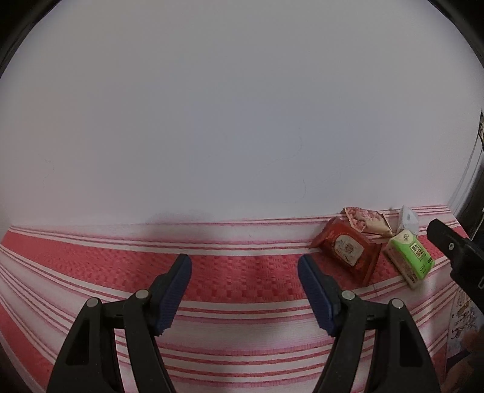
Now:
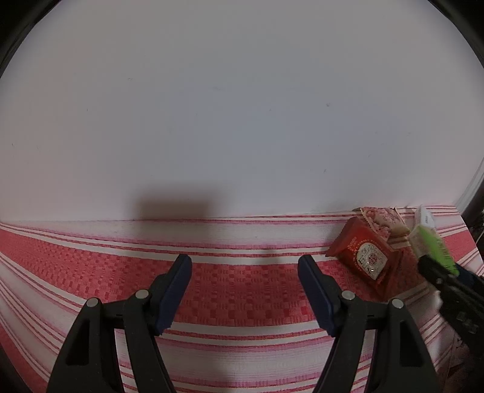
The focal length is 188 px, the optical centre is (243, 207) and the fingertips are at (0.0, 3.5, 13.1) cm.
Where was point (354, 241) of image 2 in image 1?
[332, 234]
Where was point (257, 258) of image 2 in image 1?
[250, 251]
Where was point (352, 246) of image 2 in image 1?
[329, 237]
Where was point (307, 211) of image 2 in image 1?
[294, 215]
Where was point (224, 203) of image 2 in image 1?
[221, 209]
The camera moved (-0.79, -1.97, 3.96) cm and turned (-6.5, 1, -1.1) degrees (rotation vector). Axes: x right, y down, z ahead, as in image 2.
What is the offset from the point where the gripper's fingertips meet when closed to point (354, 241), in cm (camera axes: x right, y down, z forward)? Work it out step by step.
Same point in image 1: (332, 234)
Lens distortion: too large to triangulate
Depth: about 14.3 cm
Right of the camera: about 9.8 cm
Down from the camera: about 3.0 cm
From the fingertips = (right, down, depth) - fingertips = (9.8, 3.0, 14.3) - (0.0, 3.5, 13.1) = (9.8, -0.5, 1.2) cm
Would closing now pinch that exact spot? no
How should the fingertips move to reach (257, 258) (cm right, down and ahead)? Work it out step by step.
Same point in image 1: (250, 251)
Lens distortion: small
With the camera's turn undone = (250, 251) rotated by (6.5, -1, 1.1) degrees = (246, 229)
Shift in y = 229 - 258 = -29 px
Pixels from centre = 229 - 207 = 22 px
Depth = (focal length * move down - pixels from centre * move ahead) / shift = (188 * (-1.97) - 22 * 3.96) / (-29) = (-370.36 - 87.12) / (-29) = -457.48 / (-29) = 15.8 cm
Right of the camera = (x - centre x) * depth / focal length = (257 - 243) * 15.8 / 188 = 1.2 cm
Down from the camera = (y - centre y) * depth / focal length = (258 - 207) * 15.8 / 188 = 4.3 cm
From the fingertips = (right, down, depth) - fingertips = (1.2, 4.3, 15.8) - (0.0, 3.5, 13.1) = (1.2, 0.8, 2.7) cm
Would closing now pinch that exact spot? no
